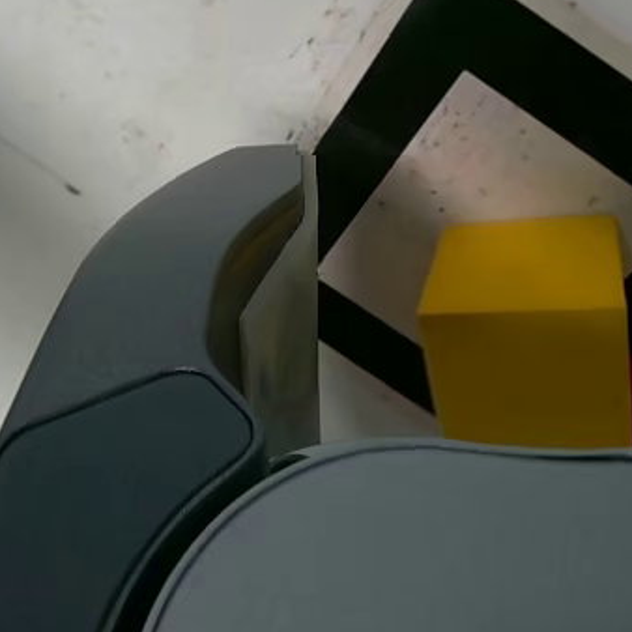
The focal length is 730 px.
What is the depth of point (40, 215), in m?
0.224
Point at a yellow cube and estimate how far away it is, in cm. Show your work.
Location: (522, 305)
Endpoints: (424, 338), (627, 330)
Apparent span = √((627 - 424)² + (338 - 330)²) = 203 px
True span ≈ 3.9 cm
Distance = focal length · true span / apparent span = 730 · 3.9 / 203 = 14.0 cm
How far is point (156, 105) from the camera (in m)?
0.191
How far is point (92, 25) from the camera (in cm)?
18.5
